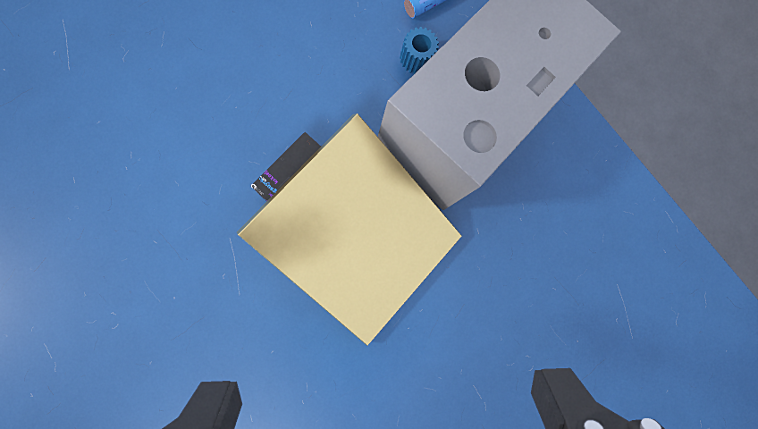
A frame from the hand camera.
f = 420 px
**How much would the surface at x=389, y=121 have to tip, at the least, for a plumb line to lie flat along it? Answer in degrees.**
approx. 0°

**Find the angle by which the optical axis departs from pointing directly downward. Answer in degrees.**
approx. 10°

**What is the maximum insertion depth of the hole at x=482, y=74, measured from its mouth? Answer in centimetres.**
approx. 2cm

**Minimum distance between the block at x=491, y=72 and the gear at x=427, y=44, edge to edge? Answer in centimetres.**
approx. 1cm

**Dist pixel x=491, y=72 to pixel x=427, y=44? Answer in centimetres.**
approx. 8cm

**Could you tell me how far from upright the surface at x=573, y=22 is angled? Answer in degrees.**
approx. 90°

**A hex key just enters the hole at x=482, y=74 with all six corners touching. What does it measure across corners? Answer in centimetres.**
approx. 2cm

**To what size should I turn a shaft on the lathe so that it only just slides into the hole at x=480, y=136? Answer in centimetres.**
approx. 2cm

